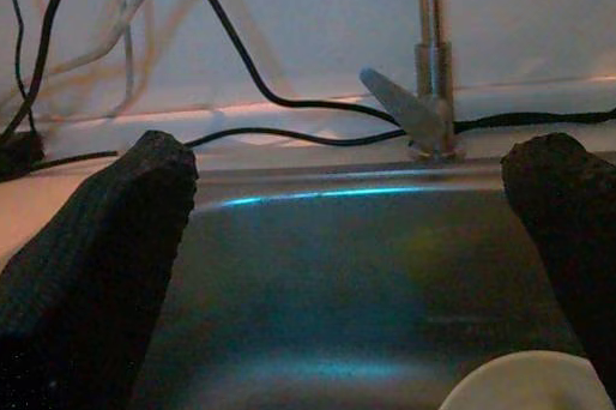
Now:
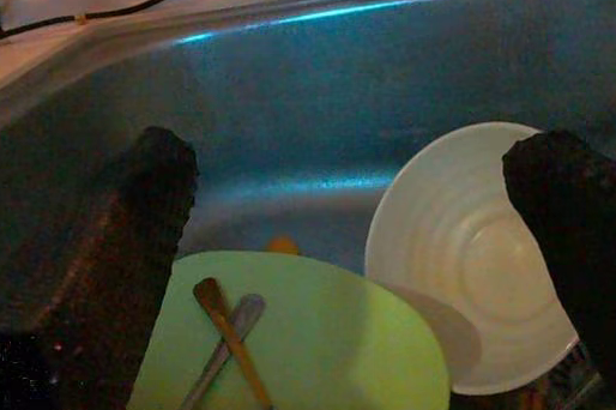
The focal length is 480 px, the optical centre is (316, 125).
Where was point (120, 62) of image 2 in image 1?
hidden
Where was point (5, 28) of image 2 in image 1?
[46, 155]
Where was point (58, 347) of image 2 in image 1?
on the gripper
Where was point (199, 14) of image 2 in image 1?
[245, 172]
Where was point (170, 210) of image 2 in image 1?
on the gripper
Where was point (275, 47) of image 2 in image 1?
[322, 218]
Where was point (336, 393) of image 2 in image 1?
out of view
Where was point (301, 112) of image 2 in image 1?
[344, 287]
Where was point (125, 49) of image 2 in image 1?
hidden
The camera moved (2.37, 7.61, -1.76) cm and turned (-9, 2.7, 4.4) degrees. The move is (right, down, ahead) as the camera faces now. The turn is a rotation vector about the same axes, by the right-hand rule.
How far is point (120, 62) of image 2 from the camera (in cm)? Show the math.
Match in image 1: hidden, so can't triangulate
Depth by eye ≈ 37.6 cm
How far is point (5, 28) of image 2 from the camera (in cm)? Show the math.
Match in image 1: (46, 155)
Lens distortion: small
With the camera's turn undone = (46, 155) rotated by (9, -2.7, -4.4) degrees = (16, 101)
Parallax in y = 101 − 28 = 73 px
Pixels from centre = 101 − 125 = -24 px
Depth = (focal length × move down − pixels from centre × move ahead) ÷ parallax = (480 × 7.61 − (-24) × (-1.76)) ÷ 73 = (3652.8 − 42.24) ÷ 73 = 3610.56 ÷ 73 = 49.5 cm
